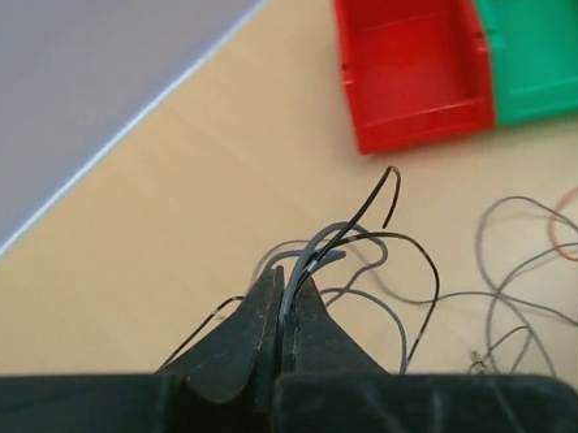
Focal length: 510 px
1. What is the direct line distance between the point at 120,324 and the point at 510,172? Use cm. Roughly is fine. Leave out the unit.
38
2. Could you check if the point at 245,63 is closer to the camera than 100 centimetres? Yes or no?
Yes
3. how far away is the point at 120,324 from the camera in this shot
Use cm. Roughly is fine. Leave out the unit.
47
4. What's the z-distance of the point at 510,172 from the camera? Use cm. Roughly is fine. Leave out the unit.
43
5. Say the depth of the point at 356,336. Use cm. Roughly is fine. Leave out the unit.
41
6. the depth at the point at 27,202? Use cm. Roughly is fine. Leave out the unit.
54
